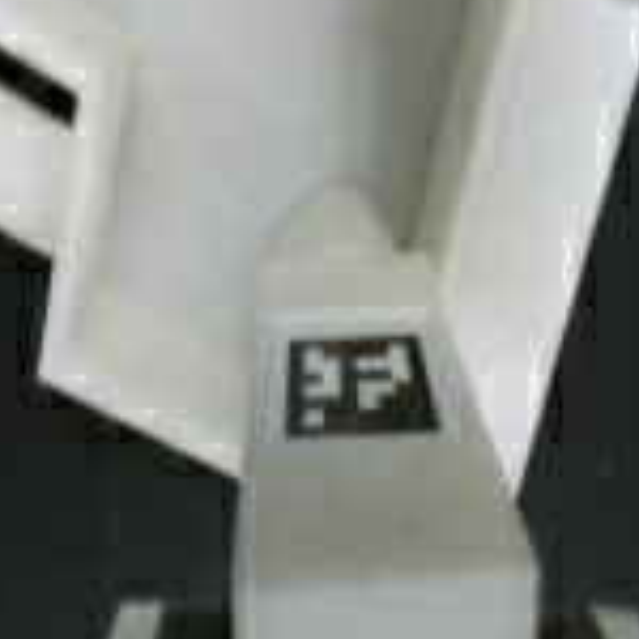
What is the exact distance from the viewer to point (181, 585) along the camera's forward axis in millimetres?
170

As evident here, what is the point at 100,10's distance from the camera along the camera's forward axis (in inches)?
5.52

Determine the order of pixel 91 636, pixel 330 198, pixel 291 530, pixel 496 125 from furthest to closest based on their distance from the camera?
pixel 91 636 → pixel 330 198 → pixel 496 125 → pixel 291 530

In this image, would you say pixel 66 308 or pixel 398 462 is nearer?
pixel 398 462

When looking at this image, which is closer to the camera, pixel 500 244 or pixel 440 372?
pixel 440 372

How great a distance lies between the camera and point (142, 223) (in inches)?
5.88

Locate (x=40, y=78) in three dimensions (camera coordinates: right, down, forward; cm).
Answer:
(-5.9, -2.9, 14.3)

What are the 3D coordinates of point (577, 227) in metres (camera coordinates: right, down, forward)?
(0.048, -0.010, 0.126)

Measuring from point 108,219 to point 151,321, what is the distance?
0.015 metres

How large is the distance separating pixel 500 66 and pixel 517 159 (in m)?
0.010

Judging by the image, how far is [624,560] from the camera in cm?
17.3

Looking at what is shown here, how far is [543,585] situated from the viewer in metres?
0.173

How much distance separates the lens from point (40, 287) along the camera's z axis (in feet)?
0.503

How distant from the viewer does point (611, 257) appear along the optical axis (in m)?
0.157

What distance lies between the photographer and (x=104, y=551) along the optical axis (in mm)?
167

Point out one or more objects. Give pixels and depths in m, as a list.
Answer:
- tagged white bar (368, 534): 0.066 m

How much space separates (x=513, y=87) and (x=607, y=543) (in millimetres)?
84

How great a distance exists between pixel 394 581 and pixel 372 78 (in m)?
0.093
